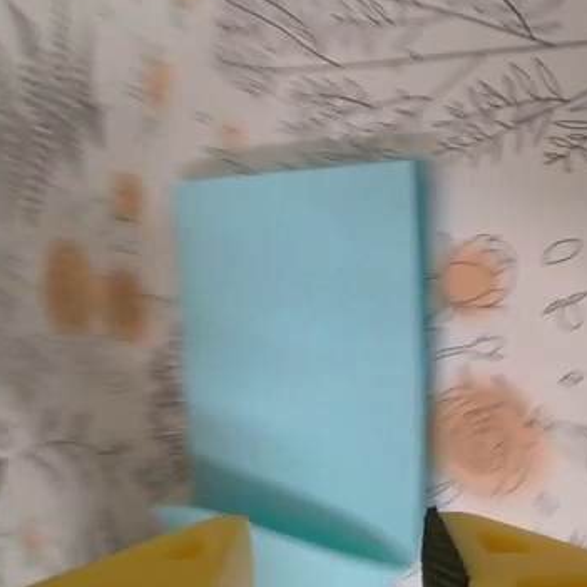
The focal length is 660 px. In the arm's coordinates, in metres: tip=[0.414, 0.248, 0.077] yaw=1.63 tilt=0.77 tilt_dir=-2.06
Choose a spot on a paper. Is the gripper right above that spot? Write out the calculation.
Paper: pixel (305, 345)
Going straight down, the gripper lands at: (535, 432)
Gap right in the image: about -0.069 m
Gap up in the image: about 0.015 m
Image right, in the arm's axes = (cos(yaw), sin(yaw)) = (cos(1.63), sin(1.63)) = (-0.059, 0.998)
Image up, in the arm's axes = (-sin(yaw), cos(yaw)) = (-0.998, -0.059)
Move = gap right * image right + gap up * image up = -0.069 * (-0.059, 0.998) + 0.015 * (-0.998, -0.059) = (-0.011, -0.070) m
Target = tip + move = (0.414, 0.248) + (-0.011, -0.070) = (0.403, 0.178) m
Distance to move = sqrt((-0.011)^2 + (-0.070)^2) = 0.071 m
Lined up (within 0.02 m)? 0.071 >= 0.02, so no
